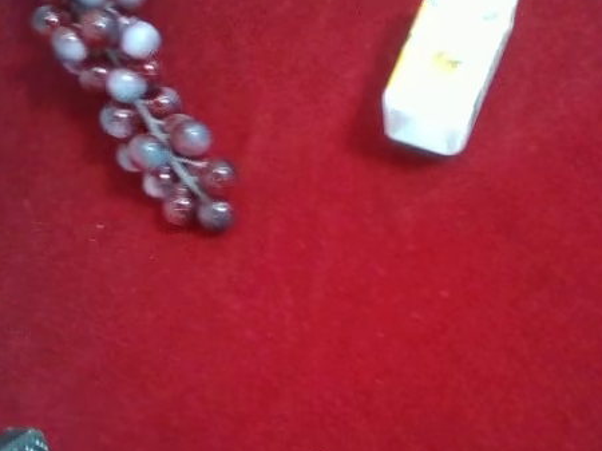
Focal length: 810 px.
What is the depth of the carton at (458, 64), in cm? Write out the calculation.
Actual size ≈ 4.6 cm
Edge pixels: (404, 42), (492, 78)
Size in pixels = √((492 − 404)² + (78 − 42)²) = 95 px
Distance = focal length × actual size / size in pixels = 810 × 4.6 / 95 = 39.2 cm
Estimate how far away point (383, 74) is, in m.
0.44
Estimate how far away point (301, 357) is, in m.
0.40
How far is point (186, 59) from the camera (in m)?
0.45
